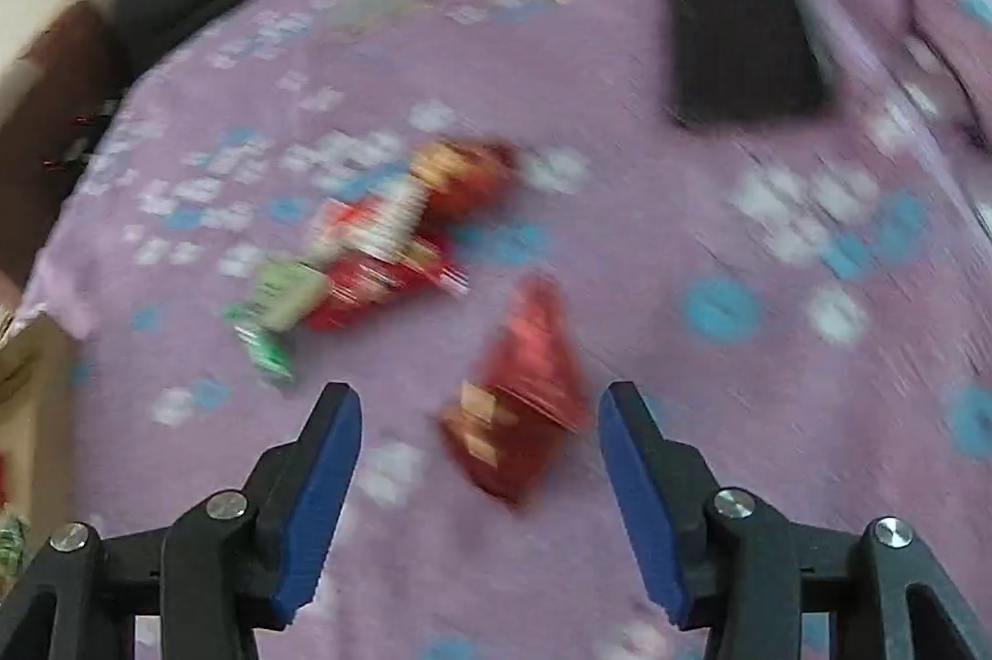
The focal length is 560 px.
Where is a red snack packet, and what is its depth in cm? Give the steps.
Location: (363, 283)
Opposite edges: (325, 296), (453, 257)
Size in the image = sqrt((453 - 325)^2 + (296 - 257)^2) = 134 px
Actual size: about 6.0 cm
Depth = focal length * actual size / size in the image = 560 * 6.0 / 134 = 25.1 cm
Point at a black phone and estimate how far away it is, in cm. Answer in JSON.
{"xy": [748, 57], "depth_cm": 22.7}
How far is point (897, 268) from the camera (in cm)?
15.4
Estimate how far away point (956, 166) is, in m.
0.159
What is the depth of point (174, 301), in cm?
31.6
